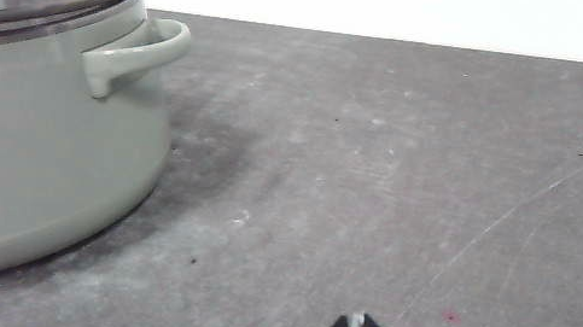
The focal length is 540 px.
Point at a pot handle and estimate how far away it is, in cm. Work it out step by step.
Pixel: (126, 56)
Edges: (86, 78), (187, 28)
Size in the image = √((187 - 86)² + (78 - 28)²) = 113 px
Actual size ≈ 6.2 cm
Distance = focal length × actual size / size in the image = 540 × 6.2 / 113 = 29.6 cm
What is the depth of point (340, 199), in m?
0.40
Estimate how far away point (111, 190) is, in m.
0.32
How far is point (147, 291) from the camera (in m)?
0.31
